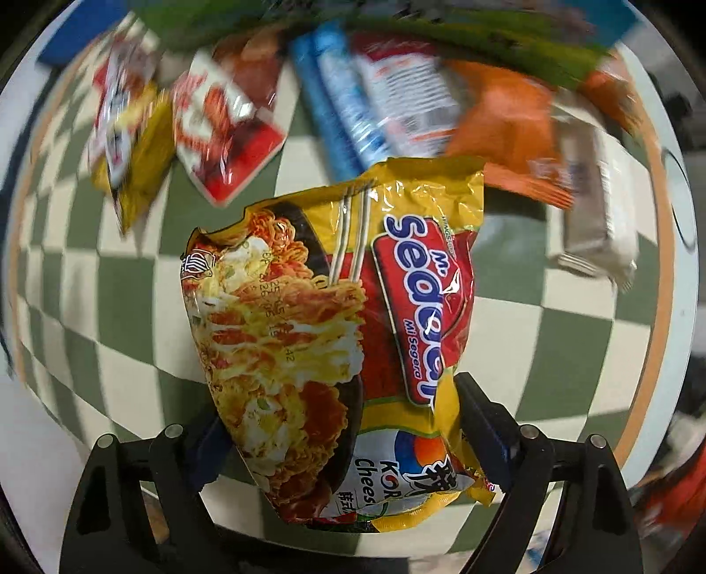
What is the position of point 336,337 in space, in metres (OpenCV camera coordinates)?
(-0.005, 0.011, 0.082)

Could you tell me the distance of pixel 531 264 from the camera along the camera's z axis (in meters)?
0.127

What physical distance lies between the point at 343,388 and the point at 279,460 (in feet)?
0.115

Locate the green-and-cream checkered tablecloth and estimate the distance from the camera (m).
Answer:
[552, 353], 0.131 m

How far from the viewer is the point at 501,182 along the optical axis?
0.114 metres

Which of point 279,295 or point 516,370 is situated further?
point 516,370

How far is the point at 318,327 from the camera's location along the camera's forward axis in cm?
8.2

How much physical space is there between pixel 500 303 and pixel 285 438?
0.121 meters

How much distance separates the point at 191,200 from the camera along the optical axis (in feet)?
0.435

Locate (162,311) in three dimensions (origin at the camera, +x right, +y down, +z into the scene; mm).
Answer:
(-117, 8, 140)

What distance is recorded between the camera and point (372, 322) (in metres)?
0.081

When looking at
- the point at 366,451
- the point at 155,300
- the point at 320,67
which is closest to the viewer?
the point at 366,451

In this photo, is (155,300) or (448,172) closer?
(448,172)

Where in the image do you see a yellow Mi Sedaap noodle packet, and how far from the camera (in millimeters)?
[336,336], 82 millimeters

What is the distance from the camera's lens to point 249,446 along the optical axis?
79 mm

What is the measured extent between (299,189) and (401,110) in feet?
0.239

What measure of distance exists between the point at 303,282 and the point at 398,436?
0.185 feet

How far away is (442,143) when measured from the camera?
0.123 meters

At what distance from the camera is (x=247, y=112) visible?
126 millimetres
